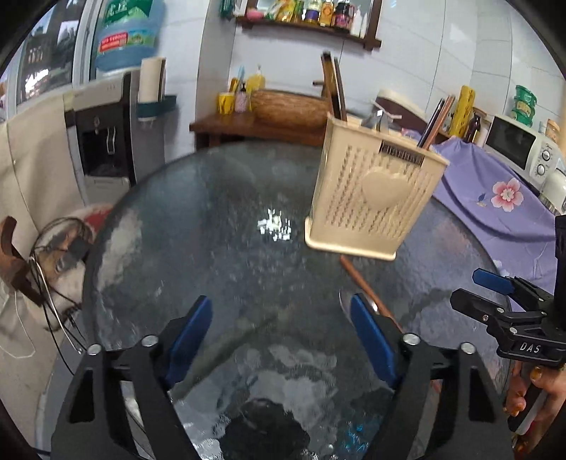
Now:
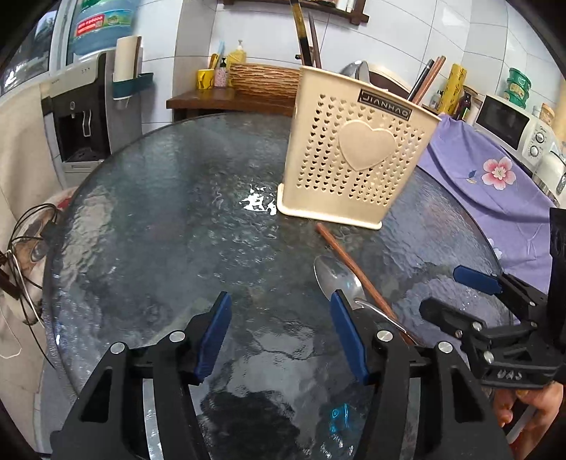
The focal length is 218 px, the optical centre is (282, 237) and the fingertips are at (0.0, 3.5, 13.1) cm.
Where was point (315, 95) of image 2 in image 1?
[343, 147]
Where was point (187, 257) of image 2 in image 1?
[217, 280]
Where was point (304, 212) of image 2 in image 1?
[329, 246]
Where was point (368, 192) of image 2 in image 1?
[384, 228]
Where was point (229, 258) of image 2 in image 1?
[256, 283]
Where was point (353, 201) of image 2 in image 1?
[371, 236]
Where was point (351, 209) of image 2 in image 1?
[370, 243]
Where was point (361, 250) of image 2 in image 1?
[377, 279]
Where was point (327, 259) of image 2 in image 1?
[349, 288]
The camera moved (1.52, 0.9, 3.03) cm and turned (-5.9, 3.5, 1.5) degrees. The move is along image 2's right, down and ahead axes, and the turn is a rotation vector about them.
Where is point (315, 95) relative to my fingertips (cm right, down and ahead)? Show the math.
Match in image 1: (343, 147)
Lens distortion: too large to triangulate
Estimated depth ≈ 14.8 cm
Right of the camera ≈ 2.7 cm
Down from the camera ≈ -11.6 cm
Offset = (right, down, depth) - fingertips = (2.7, -11.6, 14.8) - (0.0, 3.5, 13.1) = (2.7, -15.1, 1.7) cm
Between the fingers? no
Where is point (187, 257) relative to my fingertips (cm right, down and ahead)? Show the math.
Match in image 1: (217, 280)
Lens distortion: too large to triangulate
Estimated depth ≈ 18.1 cm
Right of the camera ≈ -8.5 cm
Down from the camera ≈ 1.7 cm
Offset = (right, down, depth) - fingertips = (-8.5, 1.7, 18.1) - (0.0, 3.5, 13.1) = (-8.5, -1.8, 5.0) cm
Between the fingers? no
